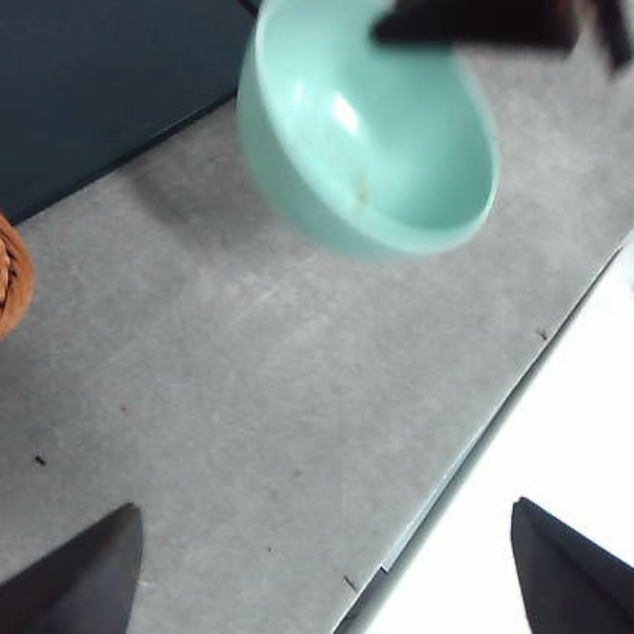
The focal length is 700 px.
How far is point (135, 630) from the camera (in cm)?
30.2
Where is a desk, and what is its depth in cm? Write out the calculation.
Location: (227, 399)
Endpoints: (86, 187), (452, 461)
Span in pixels = √((452 − 86)² + (461 − 187)²) = 457 px
True span ≈ 25.1 cm
Depth = focal length × true span ÷ span in pixels = 700 × 25.1 ÷ 457 = 38.4 cm
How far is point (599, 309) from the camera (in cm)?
49.8
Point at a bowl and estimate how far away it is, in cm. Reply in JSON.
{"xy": [372, 122], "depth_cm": 37.7}
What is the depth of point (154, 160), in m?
0.393
